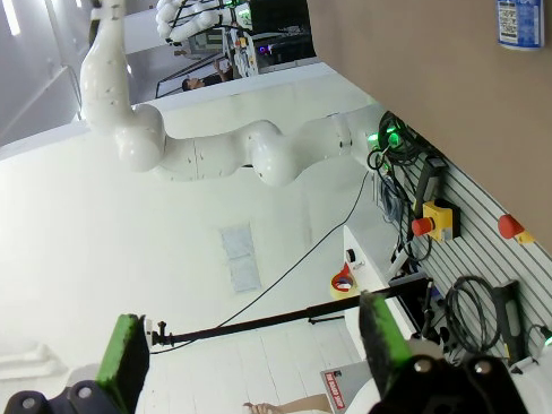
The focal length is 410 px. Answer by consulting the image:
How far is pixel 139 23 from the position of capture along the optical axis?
609.9cm

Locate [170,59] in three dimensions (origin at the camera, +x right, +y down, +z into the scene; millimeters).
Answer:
(-2081, -2927, 7510)

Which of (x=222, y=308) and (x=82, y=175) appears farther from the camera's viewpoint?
(x=222, y=308)

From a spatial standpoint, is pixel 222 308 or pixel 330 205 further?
pixel 222 308

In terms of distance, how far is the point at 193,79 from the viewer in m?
6.710

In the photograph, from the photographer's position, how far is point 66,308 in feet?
8.464

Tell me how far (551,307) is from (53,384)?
3.678 meters

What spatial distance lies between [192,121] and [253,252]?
3.243ft

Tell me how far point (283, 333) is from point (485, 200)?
279.1cm

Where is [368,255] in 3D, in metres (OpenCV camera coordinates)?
(0.295, 0.154, 1.274)

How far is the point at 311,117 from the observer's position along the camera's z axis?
7.048ft

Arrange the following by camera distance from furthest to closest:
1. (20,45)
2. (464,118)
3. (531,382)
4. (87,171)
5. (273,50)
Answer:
(273,50) → (20,45) → (87,171) → (464,118) → (531,382)

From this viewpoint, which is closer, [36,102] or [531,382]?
[531,382]

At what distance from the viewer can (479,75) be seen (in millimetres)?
468

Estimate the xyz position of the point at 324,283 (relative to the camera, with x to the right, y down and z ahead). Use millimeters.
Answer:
(343, 541, 2842)

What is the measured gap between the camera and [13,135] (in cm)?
256.5

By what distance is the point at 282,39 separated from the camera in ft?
12.687

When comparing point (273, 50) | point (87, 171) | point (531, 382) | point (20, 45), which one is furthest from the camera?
point (273, 50)

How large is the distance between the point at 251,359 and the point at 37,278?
1.747m

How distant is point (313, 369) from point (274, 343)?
0.416 m

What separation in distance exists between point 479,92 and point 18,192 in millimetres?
2367

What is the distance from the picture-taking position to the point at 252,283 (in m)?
2.776

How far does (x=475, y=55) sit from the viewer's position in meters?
0.461
